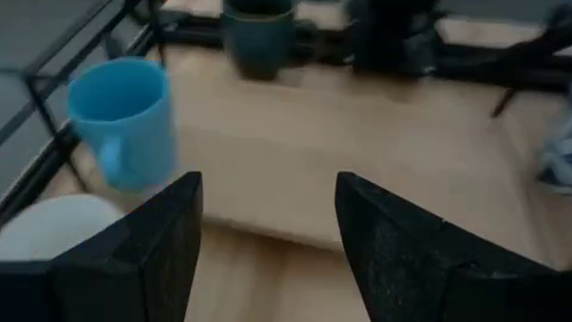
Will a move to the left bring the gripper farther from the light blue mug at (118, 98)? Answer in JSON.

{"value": false}

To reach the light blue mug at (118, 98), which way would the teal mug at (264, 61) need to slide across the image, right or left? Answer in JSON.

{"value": "left"}

